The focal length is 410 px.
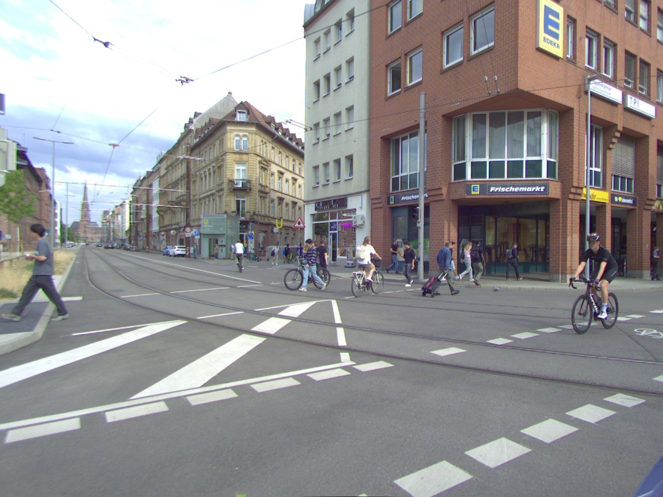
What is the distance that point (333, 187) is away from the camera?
1071 inches

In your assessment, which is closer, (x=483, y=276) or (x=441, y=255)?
(x=441, y=255)

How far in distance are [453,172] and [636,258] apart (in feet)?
39.0

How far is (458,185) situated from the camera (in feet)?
60.5

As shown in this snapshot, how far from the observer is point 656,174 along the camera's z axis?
69.5 ft

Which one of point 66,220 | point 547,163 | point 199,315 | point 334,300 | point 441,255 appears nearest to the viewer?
point 199,315

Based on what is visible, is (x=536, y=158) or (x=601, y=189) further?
(x=601, y=189)

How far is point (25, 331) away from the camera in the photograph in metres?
6.59

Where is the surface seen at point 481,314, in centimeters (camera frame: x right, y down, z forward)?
(332, 139, 896)

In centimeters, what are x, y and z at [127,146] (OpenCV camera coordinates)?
(-814, -394, 1683)

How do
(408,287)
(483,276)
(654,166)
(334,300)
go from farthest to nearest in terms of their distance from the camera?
(654,166) > (483,276) > (408,287) > (334,300)

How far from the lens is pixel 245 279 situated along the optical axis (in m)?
17.7

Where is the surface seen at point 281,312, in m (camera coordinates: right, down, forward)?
(-1.10, 1.38, 9.36)

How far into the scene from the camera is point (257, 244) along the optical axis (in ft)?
162

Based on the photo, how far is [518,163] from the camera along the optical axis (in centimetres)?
1771

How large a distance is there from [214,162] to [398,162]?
118 ft

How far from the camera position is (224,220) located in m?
42.7

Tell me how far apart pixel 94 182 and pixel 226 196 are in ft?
44.0

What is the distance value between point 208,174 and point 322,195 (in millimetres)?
32574

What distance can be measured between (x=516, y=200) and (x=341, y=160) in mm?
11082

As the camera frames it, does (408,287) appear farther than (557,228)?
No

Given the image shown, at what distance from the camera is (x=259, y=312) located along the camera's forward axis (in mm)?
9199

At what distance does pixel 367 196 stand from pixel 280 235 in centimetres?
3542
